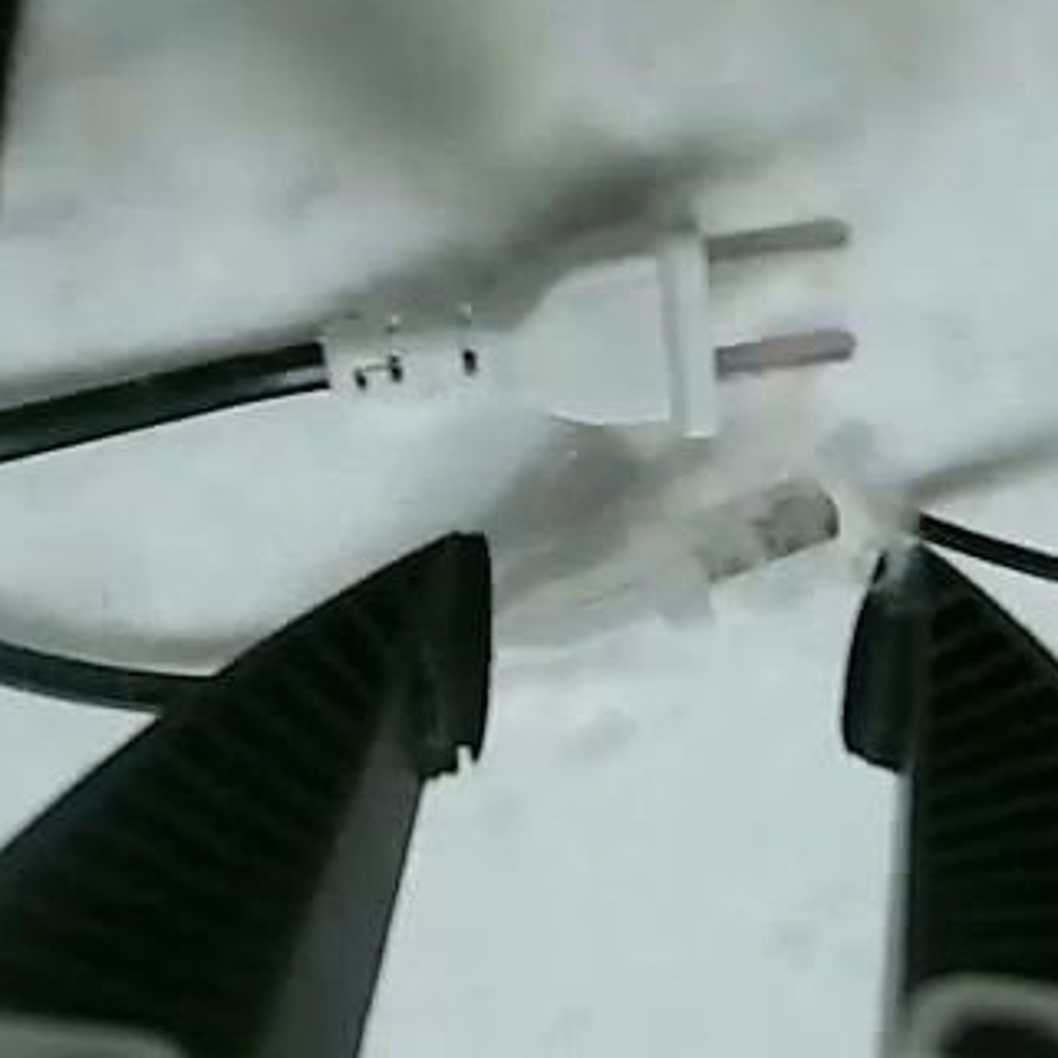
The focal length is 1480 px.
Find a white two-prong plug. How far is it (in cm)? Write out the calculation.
Pixel: (598, 341)
Edges: (583, 243), (592, 424)
Span in the image = sqrt((592 - 583)^2 + (424 - 243)^2) = 181 px
Actual span ≈ 1.9 cm
Depth = focal length * actual span / span in the image = 1480 * 1.9 / 181 = 15.5 cm
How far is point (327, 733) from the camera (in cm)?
10.8
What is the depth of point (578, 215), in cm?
15.3
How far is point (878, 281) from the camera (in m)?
0.17
